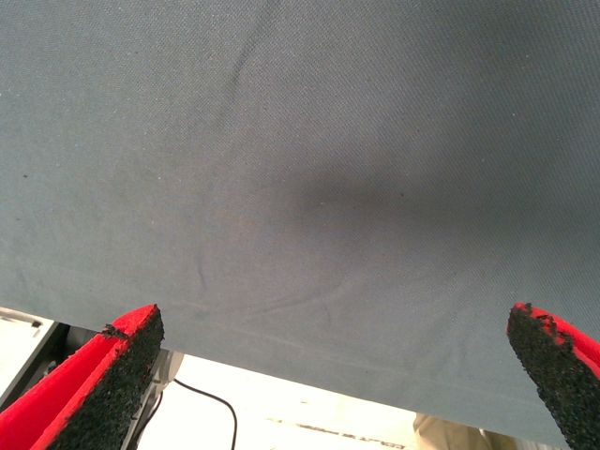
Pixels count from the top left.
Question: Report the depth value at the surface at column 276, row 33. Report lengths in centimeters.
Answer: 12.9 centimeters.

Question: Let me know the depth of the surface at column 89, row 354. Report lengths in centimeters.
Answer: Roughly 7.5 centimeters.

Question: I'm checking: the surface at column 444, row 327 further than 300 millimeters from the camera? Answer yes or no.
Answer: no

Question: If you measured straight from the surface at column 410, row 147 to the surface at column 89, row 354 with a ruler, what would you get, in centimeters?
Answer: It comes to 13.0 centimeters.

